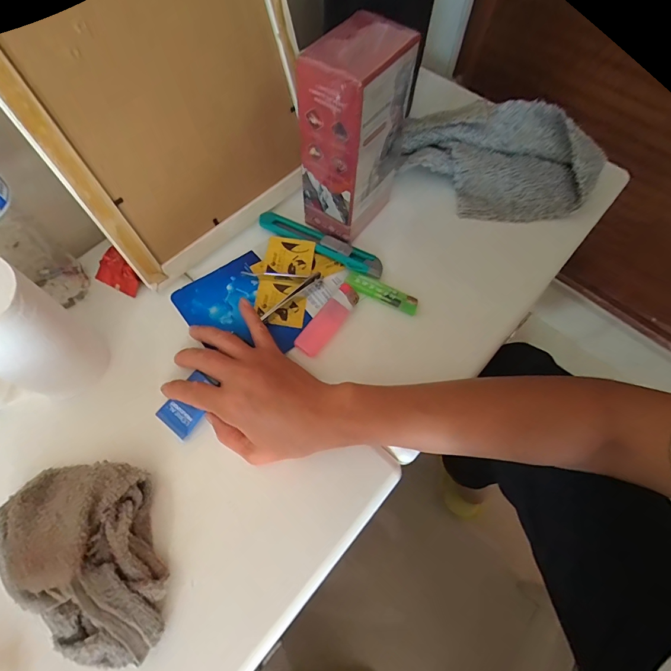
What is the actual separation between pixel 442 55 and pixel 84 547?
811mm

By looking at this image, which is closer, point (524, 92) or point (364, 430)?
point (364, 430)

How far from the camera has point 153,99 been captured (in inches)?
12.82

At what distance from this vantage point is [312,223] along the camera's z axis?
43.4 centimetres

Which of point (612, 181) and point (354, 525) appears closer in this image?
point (354, 525)

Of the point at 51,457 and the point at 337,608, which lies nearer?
the point at 51,457

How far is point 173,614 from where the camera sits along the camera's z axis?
0.913 feet

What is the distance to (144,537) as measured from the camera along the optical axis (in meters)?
0.293

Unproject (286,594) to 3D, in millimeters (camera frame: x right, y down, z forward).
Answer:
(-38, 198, 295)

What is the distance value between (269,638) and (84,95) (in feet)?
1.380

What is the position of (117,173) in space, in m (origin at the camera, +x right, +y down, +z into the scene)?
(-0.181, -0.135, 0.322)

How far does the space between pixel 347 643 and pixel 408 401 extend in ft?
3.572

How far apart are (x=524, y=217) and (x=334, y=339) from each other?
267 mm

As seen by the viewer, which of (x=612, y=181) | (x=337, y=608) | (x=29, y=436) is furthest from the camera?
(x=337, y=608)

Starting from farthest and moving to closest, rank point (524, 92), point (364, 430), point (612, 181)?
point (524, 92) > point (612, 181) > point (364, 430)

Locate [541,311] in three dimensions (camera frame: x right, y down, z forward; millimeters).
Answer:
(498, -58, 936)

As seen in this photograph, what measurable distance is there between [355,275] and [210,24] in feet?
0.806

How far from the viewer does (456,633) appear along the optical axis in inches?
37.84

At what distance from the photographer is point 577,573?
43.3 cm

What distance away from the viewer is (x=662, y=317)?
0.760 meters

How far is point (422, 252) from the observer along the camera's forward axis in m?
0.548

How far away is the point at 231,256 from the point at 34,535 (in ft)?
0.941

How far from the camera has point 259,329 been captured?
0.341 metres
